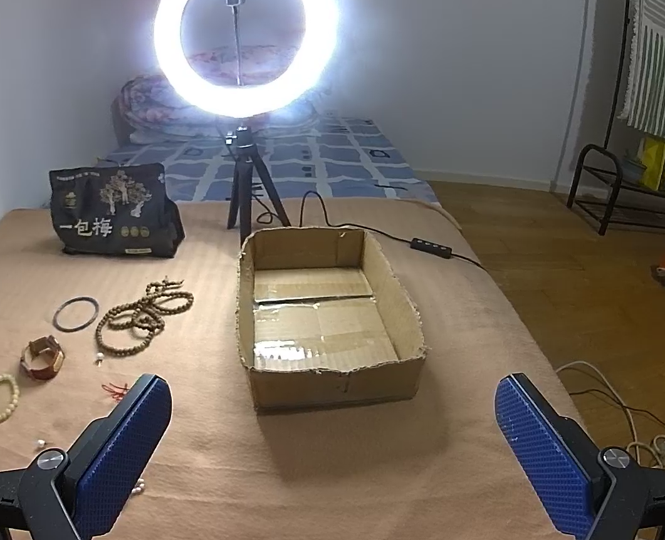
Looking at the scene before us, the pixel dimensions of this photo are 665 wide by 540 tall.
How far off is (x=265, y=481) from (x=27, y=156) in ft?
3.08

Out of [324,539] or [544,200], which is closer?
[324,539]

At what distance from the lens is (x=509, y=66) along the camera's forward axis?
1611 millimetres

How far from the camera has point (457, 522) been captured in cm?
25.6

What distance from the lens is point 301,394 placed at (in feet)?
1.08

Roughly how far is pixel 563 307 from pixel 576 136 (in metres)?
1.35

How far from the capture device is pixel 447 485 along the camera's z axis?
0.29 m

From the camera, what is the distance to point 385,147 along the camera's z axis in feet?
4.16

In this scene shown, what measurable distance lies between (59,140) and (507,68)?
1.94 metres

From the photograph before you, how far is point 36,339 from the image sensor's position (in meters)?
0.39

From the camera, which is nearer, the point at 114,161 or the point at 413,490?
the point at 413,490

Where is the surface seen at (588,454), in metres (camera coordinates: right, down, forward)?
(0.057, 0.042, 0.065)

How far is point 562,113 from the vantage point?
1.75 m

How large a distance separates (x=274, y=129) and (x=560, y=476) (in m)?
1.35

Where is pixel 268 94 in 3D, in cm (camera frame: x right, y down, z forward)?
(-8.9, -24.2, 49.1)

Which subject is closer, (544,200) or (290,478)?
(290,478)

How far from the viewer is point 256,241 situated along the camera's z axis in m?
0.53

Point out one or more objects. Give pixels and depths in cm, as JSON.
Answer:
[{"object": "open cardboard box", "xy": [392, 287], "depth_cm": 44.6}]
